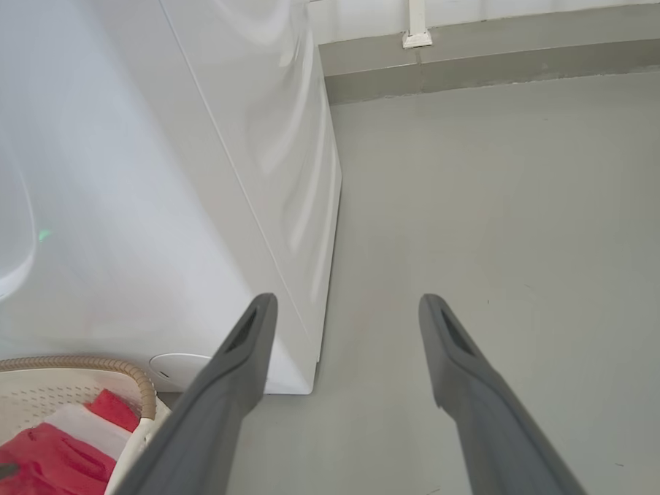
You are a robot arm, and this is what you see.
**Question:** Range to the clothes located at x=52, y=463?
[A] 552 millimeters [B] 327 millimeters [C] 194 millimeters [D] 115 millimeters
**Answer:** B

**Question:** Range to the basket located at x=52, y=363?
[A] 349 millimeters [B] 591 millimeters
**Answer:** A

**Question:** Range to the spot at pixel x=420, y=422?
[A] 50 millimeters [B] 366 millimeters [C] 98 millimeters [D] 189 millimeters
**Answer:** B

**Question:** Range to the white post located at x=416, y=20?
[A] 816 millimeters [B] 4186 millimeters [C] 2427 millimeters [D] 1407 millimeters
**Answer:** A

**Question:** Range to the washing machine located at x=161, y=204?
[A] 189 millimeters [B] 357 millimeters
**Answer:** A

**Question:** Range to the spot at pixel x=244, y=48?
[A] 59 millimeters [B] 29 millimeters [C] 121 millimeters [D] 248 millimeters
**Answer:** D

